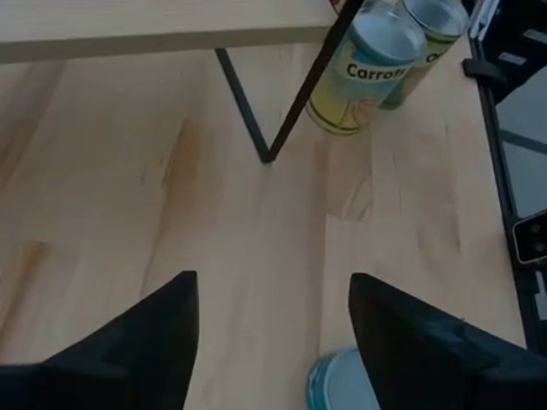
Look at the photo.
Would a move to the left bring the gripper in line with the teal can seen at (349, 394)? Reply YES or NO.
NO.
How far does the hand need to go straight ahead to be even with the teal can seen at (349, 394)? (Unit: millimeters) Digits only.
112
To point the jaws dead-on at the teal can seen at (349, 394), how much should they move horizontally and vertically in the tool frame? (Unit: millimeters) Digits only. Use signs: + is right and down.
(58, 140)
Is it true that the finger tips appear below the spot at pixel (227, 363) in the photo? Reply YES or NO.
NO.
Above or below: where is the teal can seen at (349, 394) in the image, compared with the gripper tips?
Below.
